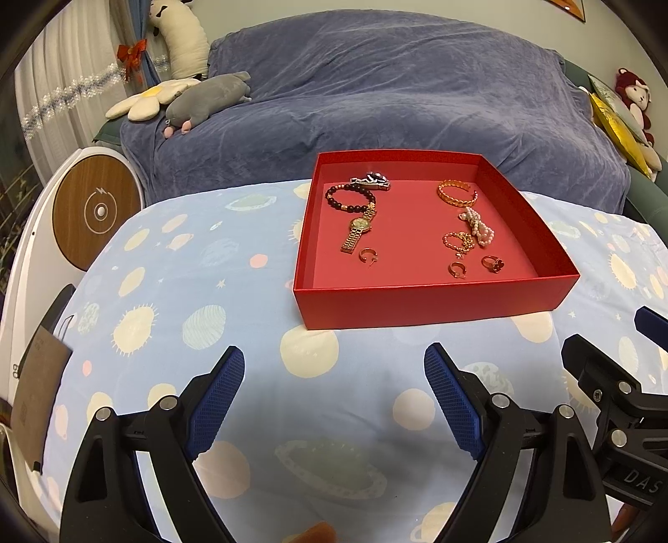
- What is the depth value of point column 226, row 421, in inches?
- ~6.1 inches
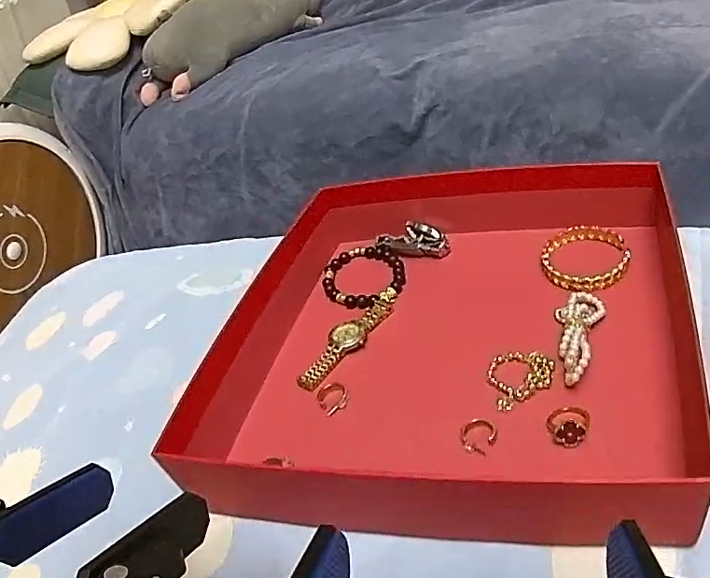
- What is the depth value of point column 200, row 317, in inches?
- ~16.7 inches
